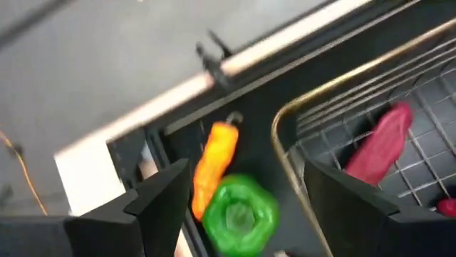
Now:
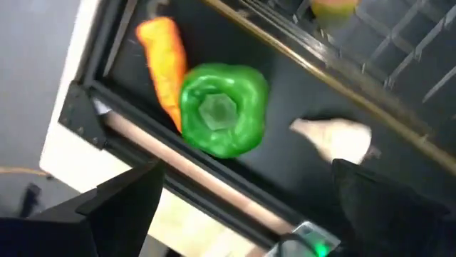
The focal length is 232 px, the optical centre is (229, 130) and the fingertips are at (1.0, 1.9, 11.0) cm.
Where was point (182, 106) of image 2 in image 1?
[216, 197]
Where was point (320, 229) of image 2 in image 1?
out of view
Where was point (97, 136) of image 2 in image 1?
[126, 170]
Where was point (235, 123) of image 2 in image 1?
[246, 233]
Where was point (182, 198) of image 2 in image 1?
out of view
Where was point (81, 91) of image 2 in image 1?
[142, 133]
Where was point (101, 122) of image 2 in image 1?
[137, 162]
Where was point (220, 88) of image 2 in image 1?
[250, 202]
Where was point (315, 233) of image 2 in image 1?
out of view
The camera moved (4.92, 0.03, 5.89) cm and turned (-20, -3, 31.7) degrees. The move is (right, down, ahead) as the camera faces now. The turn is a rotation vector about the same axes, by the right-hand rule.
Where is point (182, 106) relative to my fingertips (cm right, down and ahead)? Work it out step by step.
In image 1: (216, 197)
Lens distortion: small
Without the rotation = (216, 197) rotated by (20, 3, -31.7) degrees = (242, 112)
Parallax in x = 242 - 182 = 60 px
Pixels from centre = 242 - 229 = 13 px
Depth = (focal length * move right - pixels from centre * move ahead) / parallax = (232 * 4.92 - 13 * 5.89) / 60 = (1141.44 - 76.57) / 60 = 1064.87 / 60 = 17.7 cm
Right of the camera = (x - centre x) * depth / focal length = (182 - 229) * 17.7 / 232 = -3.6 cm
Down from the camera = (y - centre y) * depth / focal length = (106 - 130) * 17.7 / 232 = -1.8 cm
Offset = (right, down, depth) - fingertips = (-3.6, -1.8, 17.7) - (1.0, 1.9, 11.0) = (-4.6, -3.7, 6.7) cm
Between the fingers? no
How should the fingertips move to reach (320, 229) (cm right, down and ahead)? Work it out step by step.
In image 1: out of view, so can't triangulate
Depth by eye ~ 26.0 cm
Right of the camera = (x - centre x) * depth / focal length = (320 - 229) * 26.0 / 232 = 10.2 cm
Down from the camera = (y - centre y) * depth / focal length = (229 - 130) * 26.0 / 232 = 11.1 cm
Offset = (right, down, depth) - fingertips = (10.2, 11.1, 26.0) - (1.0, 1.9, 11.0) = (9.2, 9.2, 15.0) cm
Between the fingers? no
